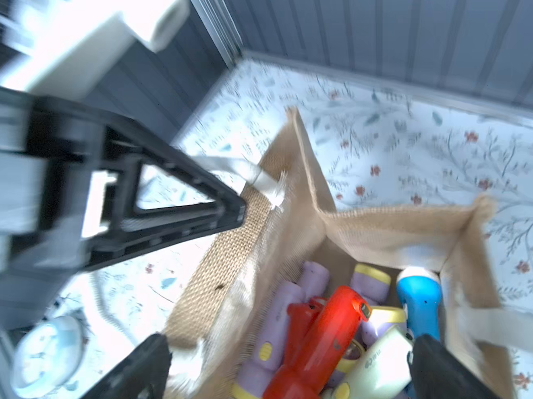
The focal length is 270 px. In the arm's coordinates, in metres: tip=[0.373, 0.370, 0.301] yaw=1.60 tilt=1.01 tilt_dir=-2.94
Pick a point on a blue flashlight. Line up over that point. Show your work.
Blue flashlight: at (420, 302)
Where the gripper would land: (349, 359)
Offset right in the picture ≈ 0.073 m
Offset up in the picture ≈ 0.047 m
Picture right, in the arm's axes = (cos(yaw), sin(yaw)) = (cos(1.60), sin(1.60)) = (-0.029, 1.000)
Picture up, in the arm's axes = (-sin(yaw), cos(yaw)) = (-1.000, -0.029)
Move = offset right × picture right + offset up × picture up = 0.073 × (-0.029, 1.000) + 0.047 × (-1.000, -0.029) = (-0.049, 0.072) m
New position = tip + move = (0.373, 0.370) + (-0.049, 0.072) = (0.324, 0.442) m
Length of the move = √((-0.049)² + 0.072²) = 0.087 m
Lined up already (within 0.02 m)? 0.087 ≥ 0.02, so no
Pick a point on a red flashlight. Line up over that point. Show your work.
Red flashlight: at (319, 347)
Where the gripper would land: (349, 359)
Offset right in the picture ≈ -0.020 m
Offset up in the picture ≈ 0.008 m
Picture right, in the arm's axes = (cos(yaw), sin(yaw)) = (cos(1.60), sin(1.60)) = (-0.029, 1.000)
Picture up, in the arm's axes = (-sin(yaw), cos(yaw)) = (-1.000, -0.029)
Move = offset right × picture right + offset up × picture up = -0.020 × (-0.029, 1.000) + 0.008 × (-1.000, -0.029) = (-0.007, -0.020) m
New position = tip + move = (0.373, 0.370) + (-0.007, -0.020) = (0.366, 0.350) m
Length of the move = √((-0.007)² + (-0.020)²) = 0.021 m
Lined up already (within 0.02 m)? 0.021 ≥ 0.02, so no
